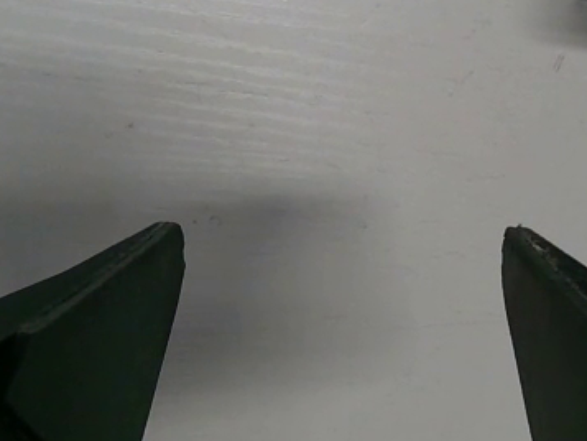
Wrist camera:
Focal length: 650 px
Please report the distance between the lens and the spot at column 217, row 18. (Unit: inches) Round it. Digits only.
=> 8
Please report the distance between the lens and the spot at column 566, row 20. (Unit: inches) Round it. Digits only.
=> 9
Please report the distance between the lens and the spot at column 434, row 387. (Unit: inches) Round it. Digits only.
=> 11
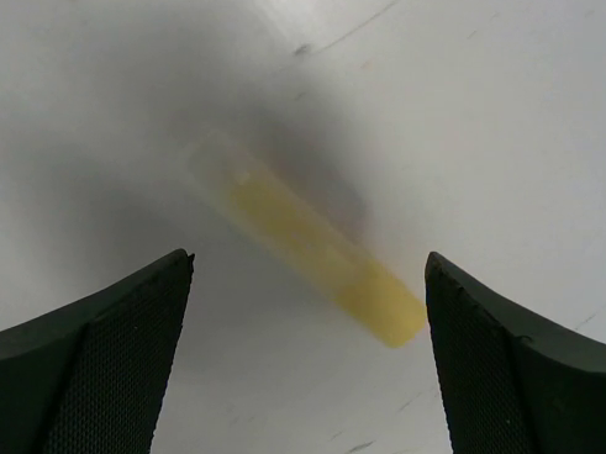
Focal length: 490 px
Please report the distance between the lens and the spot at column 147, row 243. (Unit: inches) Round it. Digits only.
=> 7
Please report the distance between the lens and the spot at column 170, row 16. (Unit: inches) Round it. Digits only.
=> 6
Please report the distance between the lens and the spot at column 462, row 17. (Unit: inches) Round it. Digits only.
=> 7
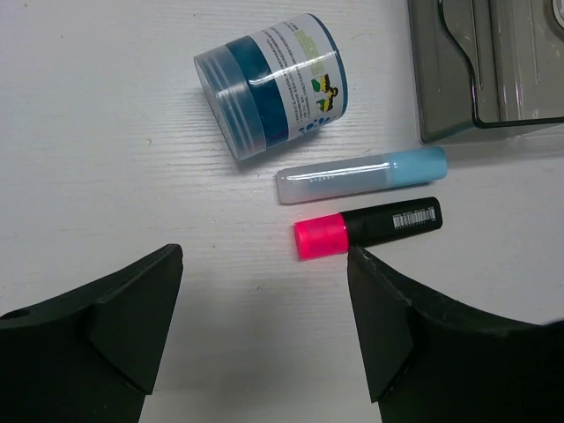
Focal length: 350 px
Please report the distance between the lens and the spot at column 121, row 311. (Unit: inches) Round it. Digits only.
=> 4
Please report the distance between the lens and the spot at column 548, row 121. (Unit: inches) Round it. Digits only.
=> 8
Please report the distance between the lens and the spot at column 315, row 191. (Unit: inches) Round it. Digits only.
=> 9
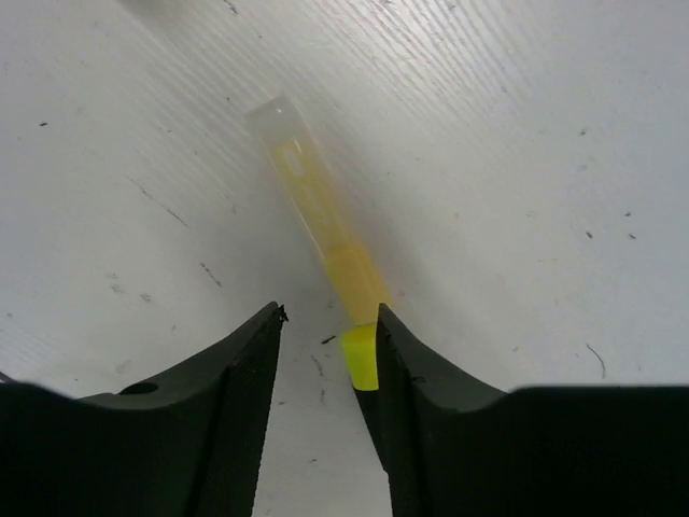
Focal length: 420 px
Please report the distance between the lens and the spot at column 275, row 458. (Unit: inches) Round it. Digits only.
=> 11
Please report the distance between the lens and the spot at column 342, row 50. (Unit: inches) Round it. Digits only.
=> 7
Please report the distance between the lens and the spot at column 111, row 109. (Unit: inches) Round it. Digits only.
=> 7
